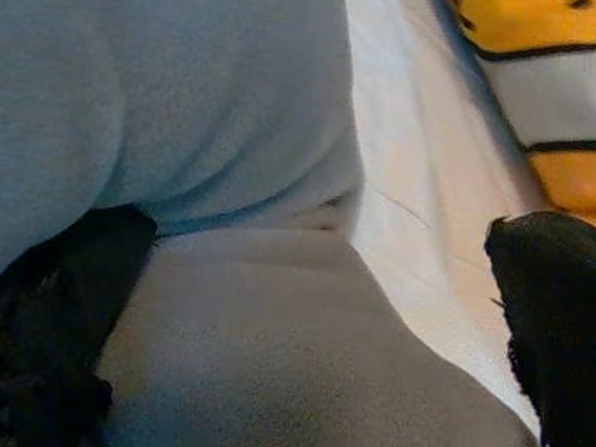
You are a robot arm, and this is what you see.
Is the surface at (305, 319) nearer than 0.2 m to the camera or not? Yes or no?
yes
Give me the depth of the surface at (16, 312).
6.2 cm
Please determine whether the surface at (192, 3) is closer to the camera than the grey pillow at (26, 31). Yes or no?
no
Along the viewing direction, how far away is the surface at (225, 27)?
9.4 cm
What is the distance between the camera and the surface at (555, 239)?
8.8 cm
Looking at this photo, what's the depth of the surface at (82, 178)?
7.3 cm
